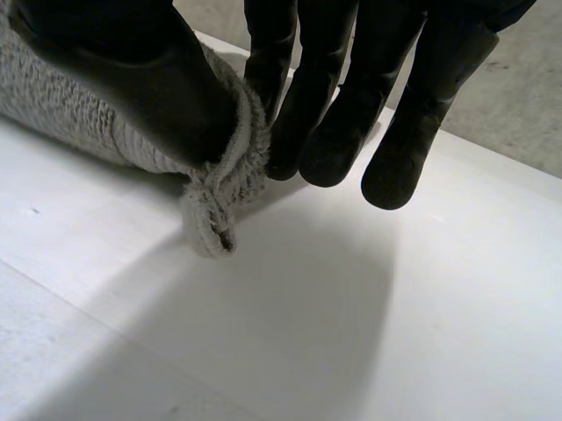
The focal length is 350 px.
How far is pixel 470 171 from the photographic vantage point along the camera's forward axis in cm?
45.2

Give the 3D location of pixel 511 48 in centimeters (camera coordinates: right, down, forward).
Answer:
(32.1, -21.8, 47.0)

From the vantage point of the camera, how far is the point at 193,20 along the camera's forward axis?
61.7 cm

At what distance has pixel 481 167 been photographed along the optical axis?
470 mm

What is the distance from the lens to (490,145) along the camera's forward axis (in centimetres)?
52.8

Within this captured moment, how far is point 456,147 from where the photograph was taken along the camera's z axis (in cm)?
49.3

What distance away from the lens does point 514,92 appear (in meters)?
0.489

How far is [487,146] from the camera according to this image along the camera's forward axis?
0.531m

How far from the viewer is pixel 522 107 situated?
49.3cm

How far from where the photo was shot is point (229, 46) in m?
0.596
